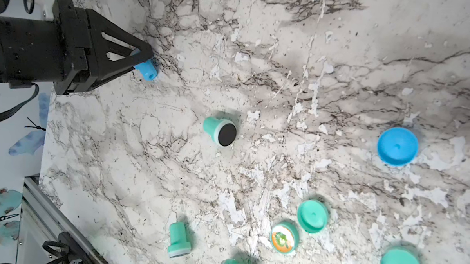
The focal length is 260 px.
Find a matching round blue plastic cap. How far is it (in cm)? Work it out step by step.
Pixel: (398, 146)
Edges: (397, 127), (397, 166)
Span in the image = 166 - 127 = 39 px
Actual span ≈ 2.7 cm
Depth = focal length · actual span / span in the image = 260 · 2.7 / 39 = 18.0 cm
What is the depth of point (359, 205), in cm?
21.1
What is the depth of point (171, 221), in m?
0.332
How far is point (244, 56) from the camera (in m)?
0.271
